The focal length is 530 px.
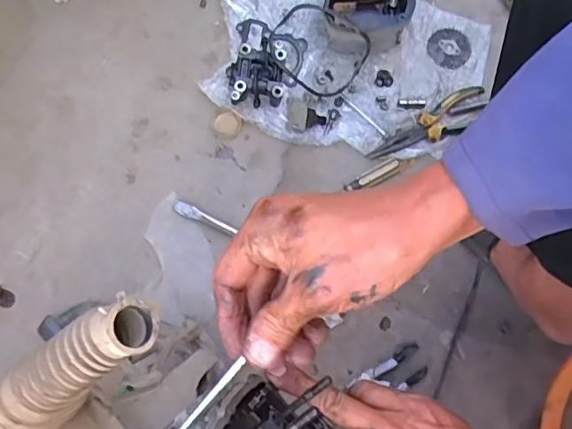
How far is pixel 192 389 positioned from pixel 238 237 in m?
0.220

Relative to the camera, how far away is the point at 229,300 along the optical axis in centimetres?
31.1

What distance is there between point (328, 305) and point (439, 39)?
1.905 ft

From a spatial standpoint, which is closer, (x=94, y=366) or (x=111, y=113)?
(x=94, y=366)

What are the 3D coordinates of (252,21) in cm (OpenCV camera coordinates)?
(-4.5, -25.8, 71.7)

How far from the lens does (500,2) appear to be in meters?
0.778

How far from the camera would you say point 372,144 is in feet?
2.359

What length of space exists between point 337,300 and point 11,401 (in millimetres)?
213

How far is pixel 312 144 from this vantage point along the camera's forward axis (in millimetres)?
715

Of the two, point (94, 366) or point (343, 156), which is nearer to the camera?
point (94, 366)

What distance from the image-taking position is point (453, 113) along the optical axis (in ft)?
2.409

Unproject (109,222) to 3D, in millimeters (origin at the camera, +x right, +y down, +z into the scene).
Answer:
(-223, 10, 676)

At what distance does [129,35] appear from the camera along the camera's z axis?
2.379 ft

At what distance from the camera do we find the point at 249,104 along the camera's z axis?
2.287 feet

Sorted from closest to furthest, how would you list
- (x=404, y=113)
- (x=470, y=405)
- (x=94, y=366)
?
(x=94, y=366) < (x=470, y=405) < (x=404, y=113)

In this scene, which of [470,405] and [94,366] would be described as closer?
[94,366]

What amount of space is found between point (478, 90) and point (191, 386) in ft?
1.790

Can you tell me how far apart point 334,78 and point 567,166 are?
510mm

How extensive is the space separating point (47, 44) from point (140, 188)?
0.753ft

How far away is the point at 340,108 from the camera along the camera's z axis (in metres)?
0.732

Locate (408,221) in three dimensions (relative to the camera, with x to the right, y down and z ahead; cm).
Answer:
(6.1, 0.3, 26.8)

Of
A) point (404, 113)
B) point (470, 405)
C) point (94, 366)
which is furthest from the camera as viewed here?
point (404, 113)

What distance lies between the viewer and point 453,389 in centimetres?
66.7
